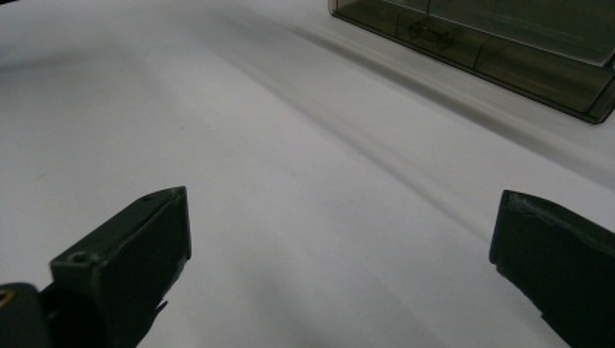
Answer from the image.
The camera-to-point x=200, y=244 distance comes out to 16cm.
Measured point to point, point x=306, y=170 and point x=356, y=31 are 17cm apart.
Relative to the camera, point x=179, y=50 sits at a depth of 29cm.
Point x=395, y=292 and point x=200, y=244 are 9cm apart.
